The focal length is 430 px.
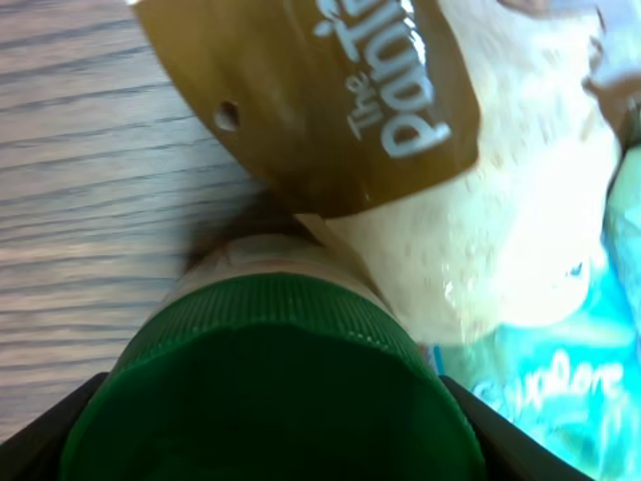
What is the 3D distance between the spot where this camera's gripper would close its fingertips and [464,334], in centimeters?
5.2

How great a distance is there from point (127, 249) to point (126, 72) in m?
0.056

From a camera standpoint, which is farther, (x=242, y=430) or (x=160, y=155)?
(x=160, y=155)

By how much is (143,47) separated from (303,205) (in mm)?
71

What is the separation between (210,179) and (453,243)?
77 mm

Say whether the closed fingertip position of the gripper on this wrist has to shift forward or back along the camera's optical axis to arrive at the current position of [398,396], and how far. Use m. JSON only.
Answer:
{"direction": "back", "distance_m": 0.028}

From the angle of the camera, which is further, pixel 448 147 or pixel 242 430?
pixel 448 147

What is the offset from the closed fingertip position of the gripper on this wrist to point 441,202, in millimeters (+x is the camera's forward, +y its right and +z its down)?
(7, 37, -43)

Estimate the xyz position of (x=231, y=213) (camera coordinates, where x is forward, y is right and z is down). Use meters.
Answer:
(0.142, -0.030, -0.009)

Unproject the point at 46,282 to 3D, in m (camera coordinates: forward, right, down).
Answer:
(0.139, -0.094, 0.014)

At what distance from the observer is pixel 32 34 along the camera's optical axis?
118mm

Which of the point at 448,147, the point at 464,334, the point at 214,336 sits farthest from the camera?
the point at 464,334

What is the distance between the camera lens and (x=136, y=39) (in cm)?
12.3

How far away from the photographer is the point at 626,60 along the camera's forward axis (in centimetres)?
12.1

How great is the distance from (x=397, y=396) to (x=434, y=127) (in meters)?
0.054

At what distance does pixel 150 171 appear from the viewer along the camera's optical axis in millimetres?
134

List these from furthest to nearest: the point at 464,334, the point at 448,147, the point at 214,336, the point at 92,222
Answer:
the point at 92,222 → the point at 464,334 → the point at 448,147 → the point at 214,336

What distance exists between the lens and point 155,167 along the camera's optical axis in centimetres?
13.4

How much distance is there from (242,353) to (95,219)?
99 mm

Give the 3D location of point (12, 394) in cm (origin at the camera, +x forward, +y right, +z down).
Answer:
(14.9, -11.4, 5.7)

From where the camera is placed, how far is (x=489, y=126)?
0.102m

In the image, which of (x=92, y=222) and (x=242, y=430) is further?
(x=92, y=222)

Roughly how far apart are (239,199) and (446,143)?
72 millimetres

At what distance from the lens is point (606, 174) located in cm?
11.7

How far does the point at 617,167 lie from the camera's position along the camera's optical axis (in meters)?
0.121

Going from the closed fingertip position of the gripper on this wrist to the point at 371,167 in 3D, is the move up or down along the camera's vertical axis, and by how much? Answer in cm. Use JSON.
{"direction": "up", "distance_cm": 5.0}

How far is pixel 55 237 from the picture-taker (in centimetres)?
13.6
